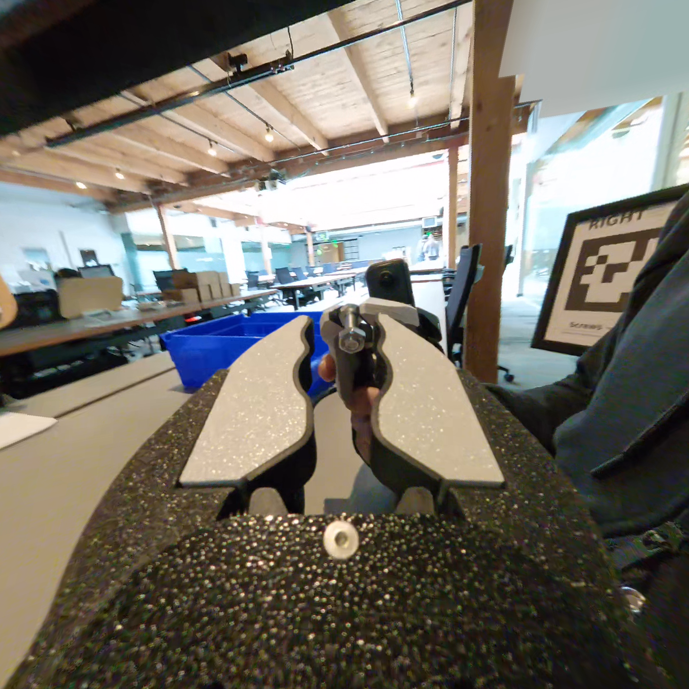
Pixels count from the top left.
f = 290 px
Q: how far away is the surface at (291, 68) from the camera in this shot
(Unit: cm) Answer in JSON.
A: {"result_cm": 301}
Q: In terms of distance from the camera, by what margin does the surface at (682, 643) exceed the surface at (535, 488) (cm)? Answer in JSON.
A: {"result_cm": 4}
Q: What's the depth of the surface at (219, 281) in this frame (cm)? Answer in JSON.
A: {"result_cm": 292}
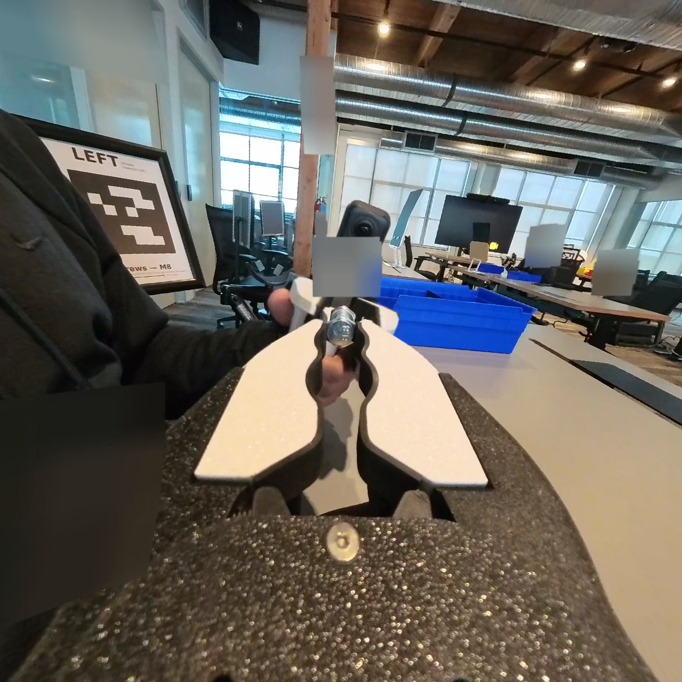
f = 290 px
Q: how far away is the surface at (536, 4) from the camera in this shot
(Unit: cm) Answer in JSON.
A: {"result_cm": 199}
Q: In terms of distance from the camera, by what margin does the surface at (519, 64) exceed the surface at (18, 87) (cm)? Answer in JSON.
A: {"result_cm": 208}
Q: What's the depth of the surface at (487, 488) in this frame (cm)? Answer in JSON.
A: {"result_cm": 6}
